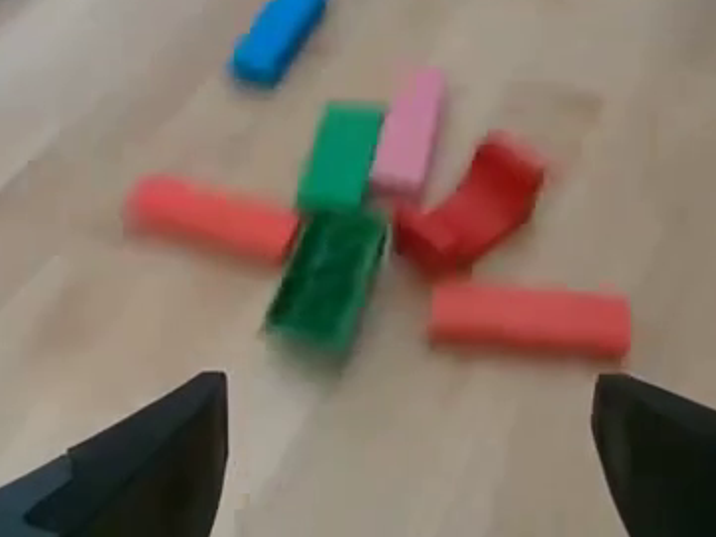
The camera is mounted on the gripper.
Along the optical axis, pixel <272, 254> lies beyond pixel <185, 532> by 0.186 metres.
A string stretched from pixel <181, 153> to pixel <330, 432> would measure 0.161 metres.
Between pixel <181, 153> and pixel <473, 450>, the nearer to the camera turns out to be pixel <473, 450>.
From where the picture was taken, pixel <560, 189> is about 0.301 metres away.
